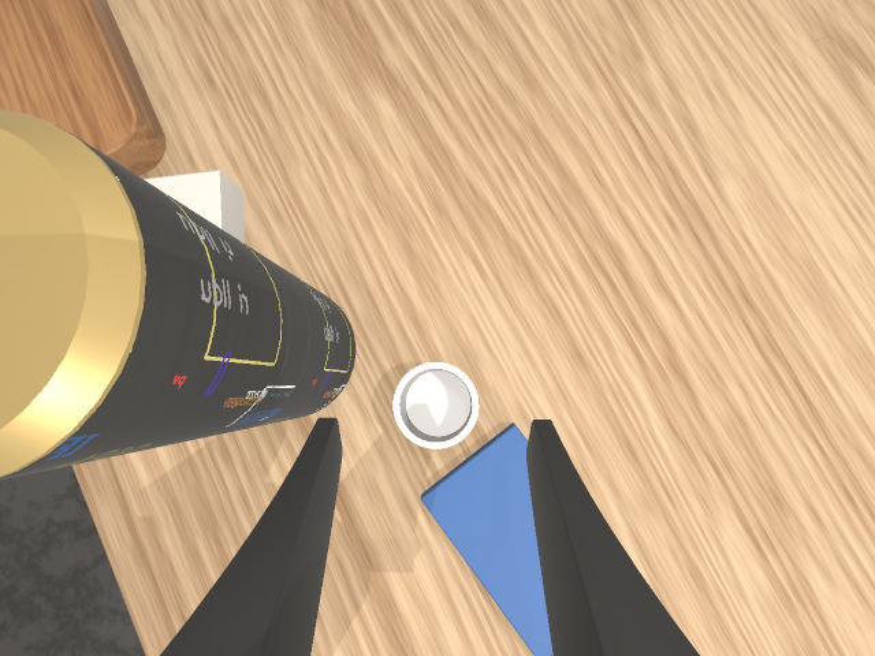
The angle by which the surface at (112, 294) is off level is 45 degrees.
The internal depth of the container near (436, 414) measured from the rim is 16 millimetres.
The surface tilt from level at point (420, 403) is 0 degrees.
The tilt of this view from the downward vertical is 7 degrees.
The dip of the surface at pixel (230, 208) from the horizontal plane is 90 degrees.
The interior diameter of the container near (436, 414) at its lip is 26 millimetres.
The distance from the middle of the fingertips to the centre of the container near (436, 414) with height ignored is 7 millimetres.
